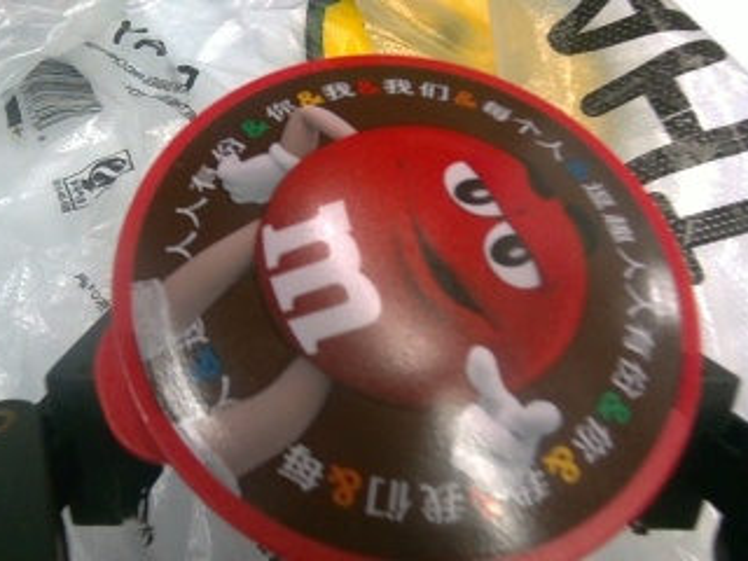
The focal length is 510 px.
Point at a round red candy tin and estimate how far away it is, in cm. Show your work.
Pixel: (400, 358)
Endpoints: (115, 307), (690, 307)
Size in pixels = 690 - 115 = 575 px
Physical size ≈ 5.8 cm
Distance = focal length · physical size / size in pixels = 510 · 5.8 / 575 = 5.1 cm
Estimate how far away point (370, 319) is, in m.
0.049
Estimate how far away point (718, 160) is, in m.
0.097
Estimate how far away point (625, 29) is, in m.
0.108
